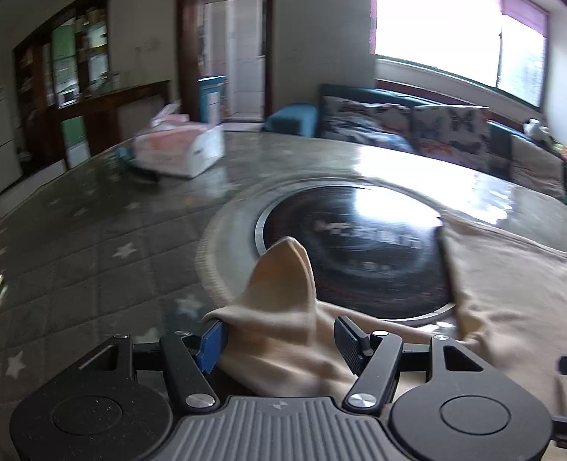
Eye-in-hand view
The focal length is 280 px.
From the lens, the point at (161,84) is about 202.0cm away.
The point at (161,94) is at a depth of 208.6cm.
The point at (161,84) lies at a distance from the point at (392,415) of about 262.3cm.
